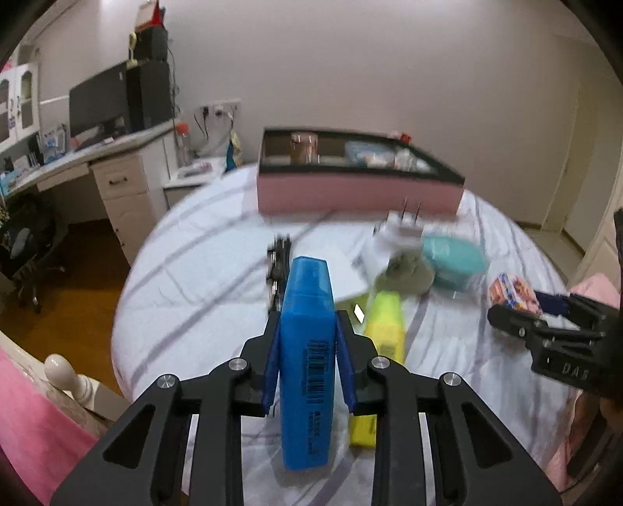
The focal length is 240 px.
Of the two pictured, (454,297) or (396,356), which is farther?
(454,297)

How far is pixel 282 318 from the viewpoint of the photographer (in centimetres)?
9.4

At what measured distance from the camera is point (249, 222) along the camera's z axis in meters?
0.24

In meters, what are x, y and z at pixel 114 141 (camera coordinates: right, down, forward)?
(-0.893, -0.535, 0.752)

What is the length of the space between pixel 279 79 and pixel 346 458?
1.44m

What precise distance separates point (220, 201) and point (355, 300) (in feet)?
0.67

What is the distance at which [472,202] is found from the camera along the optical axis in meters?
0.34

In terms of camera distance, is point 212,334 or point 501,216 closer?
point 212,334

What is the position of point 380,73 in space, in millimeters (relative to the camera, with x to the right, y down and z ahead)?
(435, -1059, 1045)

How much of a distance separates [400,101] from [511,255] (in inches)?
53.94

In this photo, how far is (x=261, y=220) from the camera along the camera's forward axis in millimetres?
245

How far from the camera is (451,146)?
135.6 centimetres

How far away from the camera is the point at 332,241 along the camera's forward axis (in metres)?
0.22

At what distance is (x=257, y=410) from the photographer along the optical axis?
61 millimetres

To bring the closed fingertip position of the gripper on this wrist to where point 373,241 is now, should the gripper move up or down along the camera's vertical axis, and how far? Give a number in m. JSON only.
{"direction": "up", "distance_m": 0.046}

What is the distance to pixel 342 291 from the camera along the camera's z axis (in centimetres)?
15.2

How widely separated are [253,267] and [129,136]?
3.546 feet

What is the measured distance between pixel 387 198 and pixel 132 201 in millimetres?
1064

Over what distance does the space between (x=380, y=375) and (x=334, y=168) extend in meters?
0.21

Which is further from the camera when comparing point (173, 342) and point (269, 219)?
point (269, 219)

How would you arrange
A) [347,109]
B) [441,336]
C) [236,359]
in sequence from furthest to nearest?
[347,109] → [441,336] → [236,359]

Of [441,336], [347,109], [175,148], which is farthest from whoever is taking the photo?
[347,109]

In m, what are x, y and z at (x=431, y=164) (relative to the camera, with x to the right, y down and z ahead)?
(0.207, -0.150, 0.334)

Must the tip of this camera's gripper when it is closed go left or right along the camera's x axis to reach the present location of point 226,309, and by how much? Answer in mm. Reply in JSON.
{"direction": "left", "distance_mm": 53}

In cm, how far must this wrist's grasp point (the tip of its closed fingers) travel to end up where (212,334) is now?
6.1

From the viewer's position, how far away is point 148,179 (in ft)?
2.75

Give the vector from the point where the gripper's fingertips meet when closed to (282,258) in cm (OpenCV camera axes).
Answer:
(-1.9, -3.3, 6.0)
